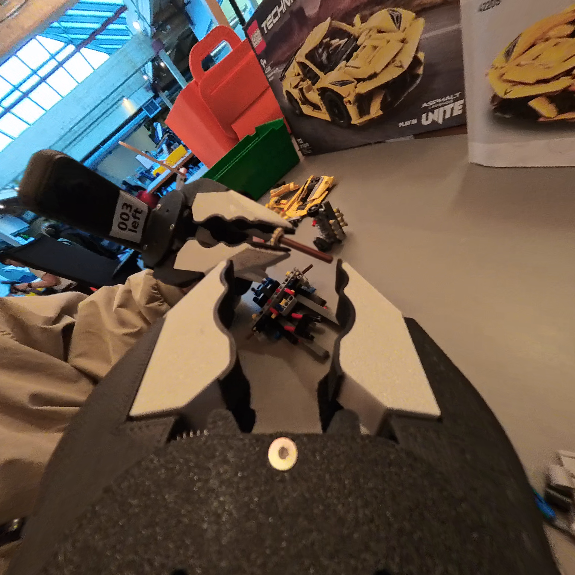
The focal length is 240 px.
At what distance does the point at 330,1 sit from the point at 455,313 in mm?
441

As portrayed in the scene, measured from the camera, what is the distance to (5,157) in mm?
4324

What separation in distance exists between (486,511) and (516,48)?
304mm

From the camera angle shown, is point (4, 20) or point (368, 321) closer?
point (368, 321)

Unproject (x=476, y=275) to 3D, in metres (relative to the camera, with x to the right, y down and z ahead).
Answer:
(0.153, -0.009, 0.196)

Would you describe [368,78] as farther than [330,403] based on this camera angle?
Yes

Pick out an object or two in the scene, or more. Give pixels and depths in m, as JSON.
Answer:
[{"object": "small grey engine block", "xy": [329, 228], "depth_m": 0.305}, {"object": "green bin", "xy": [258, 155], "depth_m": 0.563}, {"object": "toy box", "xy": [358, 78], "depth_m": 0.376}, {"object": "half-built yellow car shell", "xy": [303, 194], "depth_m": 0.452}, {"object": "beige sleeve", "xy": [62, 342], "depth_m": 0.334}, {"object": "red carry case", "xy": [224, 87], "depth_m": 0.657}]

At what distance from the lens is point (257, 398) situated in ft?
0.788

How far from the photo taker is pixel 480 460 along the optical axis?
0.170ft

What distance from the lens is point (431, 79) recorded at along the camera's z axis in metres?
0.313

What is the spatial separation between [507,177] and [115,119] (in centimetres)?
690.5

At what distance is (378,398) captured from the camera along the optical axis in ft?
0.208

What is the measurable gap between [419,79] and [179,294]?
430mm

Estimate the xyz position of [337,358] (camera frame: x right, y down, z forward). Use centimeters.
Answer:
(1.5, 2.2, 7.5)

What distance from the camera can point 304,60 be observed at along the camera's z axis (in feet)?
1.375

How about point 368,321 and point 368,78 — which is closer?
point 368,321

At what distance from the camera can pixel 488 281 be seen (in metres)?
0.188

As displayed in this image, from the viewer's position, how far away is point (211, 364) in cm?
7.3
